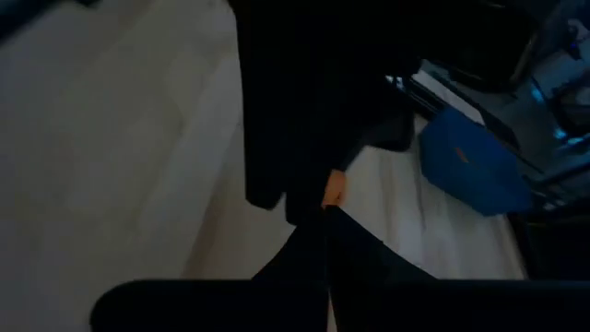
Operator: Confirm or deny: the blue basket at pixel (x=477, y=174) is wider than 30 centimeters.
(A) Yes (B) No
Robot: (B) No
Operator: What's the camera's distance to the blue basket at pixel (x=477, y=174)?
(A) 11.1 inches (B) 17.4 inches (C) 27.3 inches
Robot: (B) 17.4 inches
